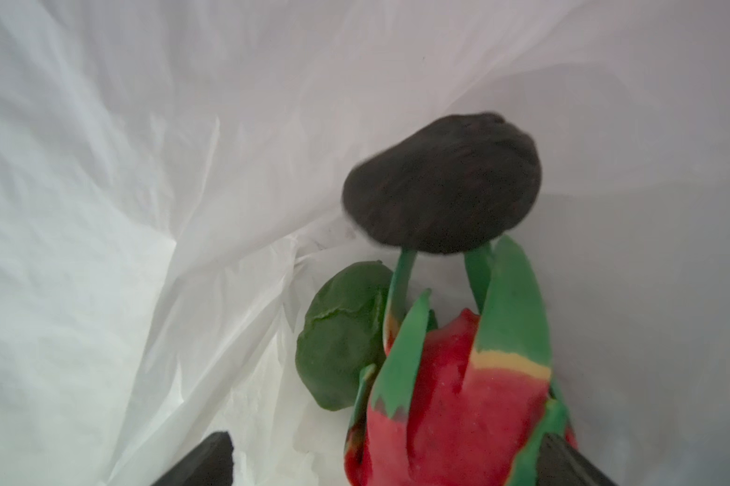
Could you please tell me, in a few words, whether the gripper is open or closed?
It looks open.
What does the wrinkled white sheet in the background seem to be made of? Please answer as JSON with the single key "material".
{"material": "plastic"}
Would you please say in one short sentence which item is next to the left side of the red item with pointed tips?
A rounded green item is next to the left side of the red one.
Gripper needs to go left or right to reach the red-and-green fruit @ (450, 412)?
right
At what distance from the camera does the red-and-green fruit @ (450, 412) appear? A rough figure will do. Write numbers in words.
twelve centimetres
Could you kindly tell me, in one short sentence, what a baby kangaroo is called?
A baby kangaroo is called a joey.
